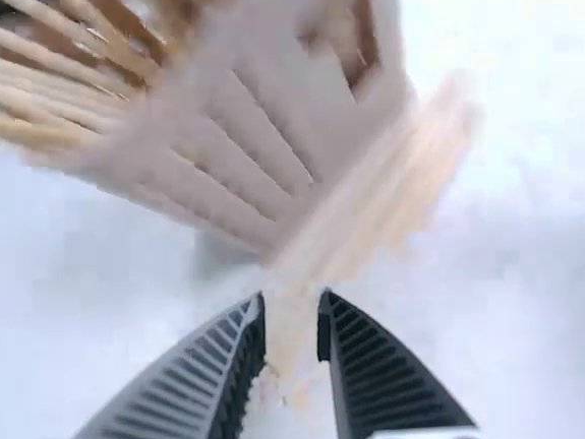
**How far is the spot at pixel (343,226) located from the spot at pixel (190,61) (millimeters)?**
144 mm or so.

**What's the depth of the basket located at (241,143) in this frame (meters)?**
0.184 m.

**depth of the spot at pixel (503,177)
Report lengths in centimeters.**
24.0 cm.

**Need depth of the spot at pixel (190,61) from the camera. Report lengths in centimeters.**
Its depth is about 14.2 cm.

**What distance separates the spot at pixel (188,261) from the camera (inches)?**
I'd estimate 11.5 in.

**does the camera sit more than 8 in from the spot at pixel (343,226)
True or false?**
true

